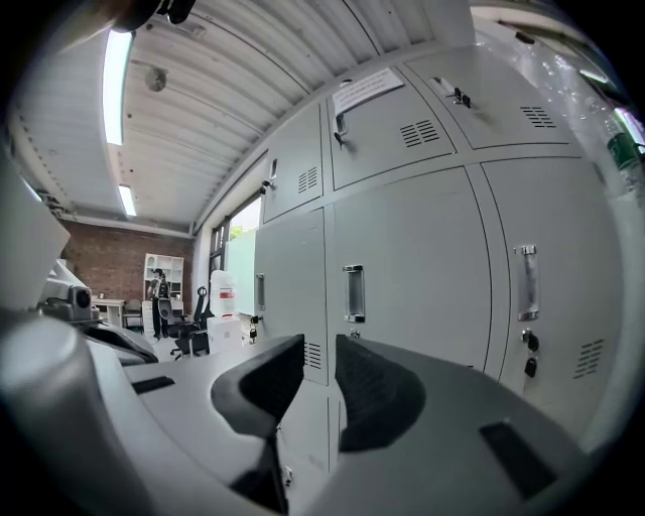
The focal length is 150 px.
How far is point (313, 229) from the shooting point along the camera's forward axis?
1.153 ft

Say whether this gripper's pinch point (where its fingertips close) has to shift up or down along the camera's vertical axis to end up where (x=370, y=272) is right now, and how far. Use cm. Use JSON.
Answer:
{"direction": "up", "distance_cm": 2.9}

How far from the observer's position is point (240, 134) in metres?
1.386

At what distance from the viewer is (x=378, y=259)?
256 mm

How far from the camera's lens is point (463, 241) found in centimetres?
17.6

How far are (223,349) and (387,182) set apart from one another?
68.29 inches

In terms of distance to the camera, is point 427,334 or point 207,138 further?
point 207,138

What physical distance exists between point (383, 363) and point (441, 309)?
19.2 cm

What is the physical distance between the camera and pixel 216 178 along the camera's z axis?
207.0cm

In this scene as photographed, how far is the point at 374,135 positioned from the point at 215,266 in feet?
12.404

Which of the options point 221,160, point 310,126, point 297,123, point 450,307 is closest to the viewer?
point 450,307

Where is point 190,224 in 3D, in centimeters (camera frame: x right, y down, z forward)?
(-369.3, -98.5, 344.8)

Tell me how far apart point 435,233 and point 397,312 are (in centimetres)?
14.0

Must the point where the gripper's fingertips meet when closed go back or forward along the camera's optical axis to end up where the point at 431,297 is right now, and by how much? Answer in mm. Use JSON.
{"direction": "forward", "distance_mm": 91}

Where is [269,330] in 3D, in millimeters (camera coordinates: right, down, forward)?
(-148, 199, 392)

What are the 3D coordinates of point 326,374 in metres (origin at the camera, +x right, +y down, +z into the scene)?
(0.008, 0.254, 0.289)

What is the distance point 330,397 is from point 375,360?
331mm

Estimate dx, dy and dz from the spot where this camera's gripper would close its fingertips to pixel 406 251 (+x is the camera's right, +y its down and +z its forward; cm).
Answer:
(14.4, -6.6, 12.2)

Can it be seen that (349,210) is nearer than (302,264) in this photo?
Yes

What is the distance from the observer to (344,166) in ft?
1.049

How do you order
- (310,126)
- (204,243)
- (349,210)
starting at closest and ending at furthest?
(349,210) → (310,126) → (204,243)

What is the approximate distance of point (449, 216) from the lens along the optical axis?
0.189m

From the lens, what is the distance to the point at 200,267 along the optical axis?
2.943 meters

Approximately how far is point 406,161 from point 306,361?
0.474 metres

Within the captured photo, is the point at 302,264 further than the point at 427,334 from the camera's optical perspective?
Yes

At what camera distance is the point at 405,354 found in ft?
0.222

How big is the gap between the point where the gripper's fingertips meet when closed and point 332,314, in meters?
0.204
